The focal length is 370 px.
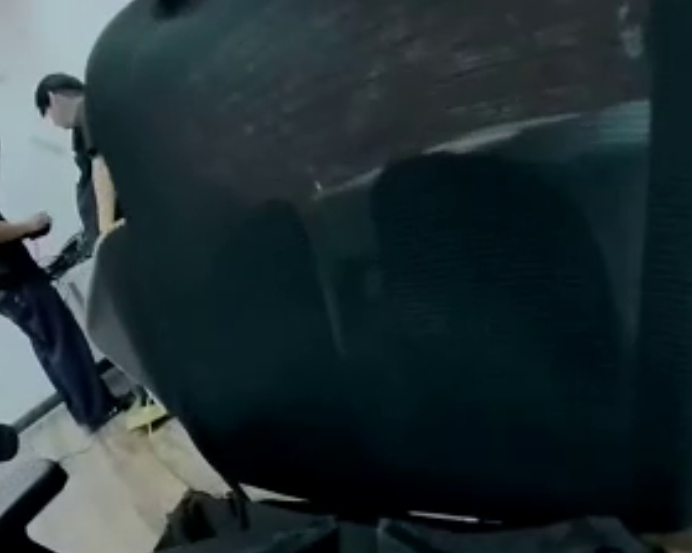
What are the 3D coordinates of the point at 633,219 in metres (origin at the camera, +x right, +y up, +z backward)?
(0.144, 0.034, -0.163)

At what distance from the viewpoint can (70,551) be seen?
955 mm

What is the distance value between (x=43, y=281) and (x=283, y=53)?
190.0 centimetres

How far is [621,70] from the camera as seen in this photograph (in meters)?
0.150

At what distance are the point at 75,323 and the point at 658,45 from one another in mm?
2141

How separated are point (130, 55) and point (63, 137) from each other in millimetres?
2602

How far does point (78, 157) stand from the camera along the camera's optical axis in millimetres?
1288

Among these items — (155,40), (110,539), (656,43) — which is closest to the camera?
(656,43)

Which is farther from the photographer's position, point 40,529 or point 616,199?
point 40,529

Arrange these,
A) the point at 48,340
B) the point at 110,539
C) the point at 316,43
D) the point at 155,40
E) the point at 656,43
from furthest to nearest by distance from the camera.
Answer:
the point at 48,340
the point at 110,539
the point at 155,40
the point at 316,43
the point at 656,43

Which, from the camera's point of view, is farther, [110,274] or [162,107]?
[110,274]

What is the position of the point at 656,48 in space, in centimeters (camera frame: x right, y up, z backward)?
(14.5, 11.7, -14.0)

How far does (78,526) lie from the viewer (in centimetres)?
105.3

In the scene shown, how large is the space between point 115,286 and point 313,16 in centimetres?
52.8

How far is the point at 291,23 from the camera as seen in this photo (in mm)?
226

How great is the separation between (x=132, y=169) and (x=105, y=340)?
45.5 cm

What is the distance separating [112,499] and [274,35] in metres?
1.578

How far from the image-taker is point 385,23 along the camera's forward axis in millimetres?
201

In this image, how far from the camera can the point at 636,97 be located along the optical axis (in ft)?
0.495

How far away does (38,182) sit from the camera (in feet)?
6.696

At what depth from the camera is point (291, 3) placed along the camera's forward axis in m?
0.224

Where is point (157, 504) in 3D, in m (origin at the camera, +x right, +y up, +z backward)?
(-0.661, -0.759, -1.059)

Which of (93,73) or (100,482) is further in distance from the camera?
(100,482)
